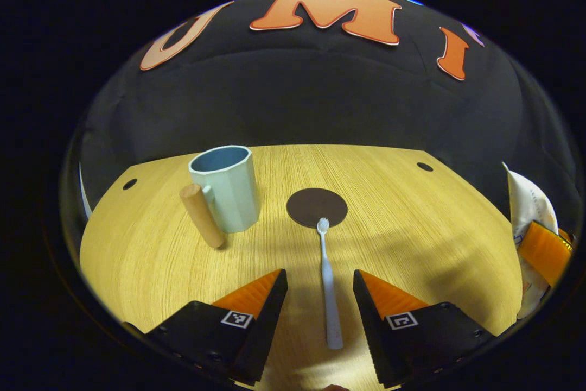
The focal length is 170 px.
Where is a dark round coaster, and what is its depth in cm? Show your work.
Pixel: (314, 202)
Endpoints: (286, 207), (346, 207)
Size in pixels = 346 − 286 = 60 px
Actual size ≈ 9.5 cm
Depth = focal length × actual size / size in pixels = 170 × 9.5 / 60 = 26.9 cm
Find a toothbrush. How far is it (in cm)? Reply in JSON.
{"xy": [333, 325], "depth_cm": 12.2}
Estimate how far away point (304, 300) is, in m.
0.152
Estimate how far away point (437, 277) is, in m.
0.171
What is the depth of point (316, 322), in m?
0.131
